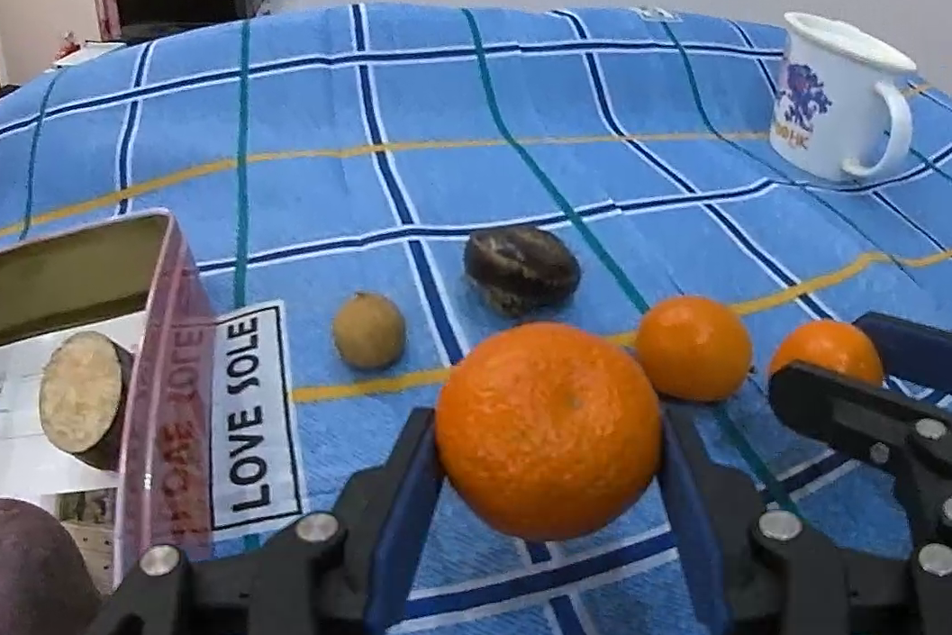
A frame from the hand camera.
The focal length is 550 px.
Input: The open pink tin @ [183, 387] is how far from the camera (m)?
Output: 0.138
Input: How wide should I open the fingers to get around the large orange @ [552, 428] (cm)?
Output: 4.4
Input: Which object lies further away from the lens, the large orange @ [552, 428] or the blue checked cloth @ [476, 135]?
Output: blue checked cloth
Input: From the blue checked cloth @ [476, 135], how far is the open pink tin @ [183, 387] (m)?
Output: 0.220
